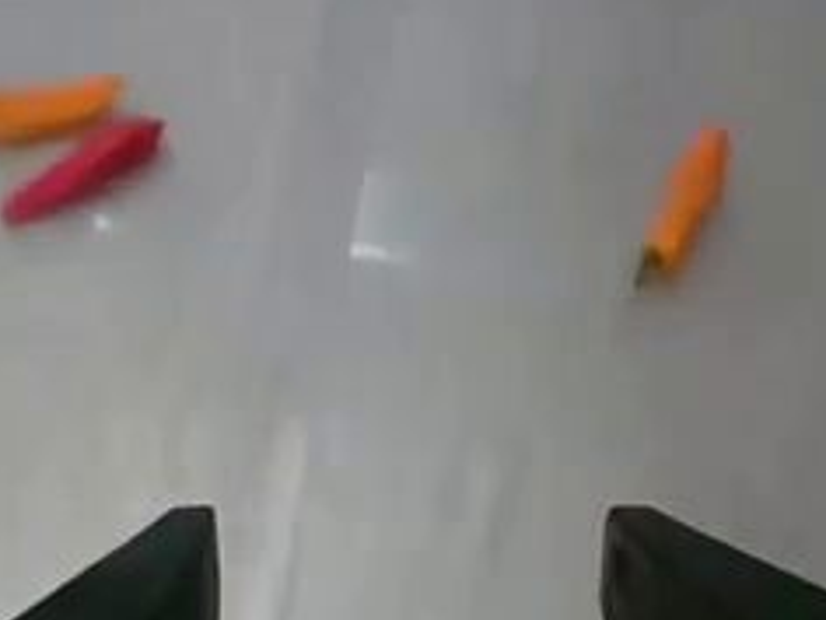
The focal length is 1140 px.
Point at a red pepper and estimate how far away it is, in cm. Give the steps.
Location: (117, 145)
Endpoints: (5, 215), (158, 123)
Apparent size = sqrt((158 - 5)^2 + (215 - 123)^2) = 179 px
Real size: about 5.7 cm
Distance = focal length * real size / apparent size = 1140 * 5.7 / 179 = 36.3 cm
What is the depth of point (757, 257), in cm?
34.8
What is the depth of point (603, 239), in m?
0.353
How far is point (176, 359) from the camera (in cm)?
34.4
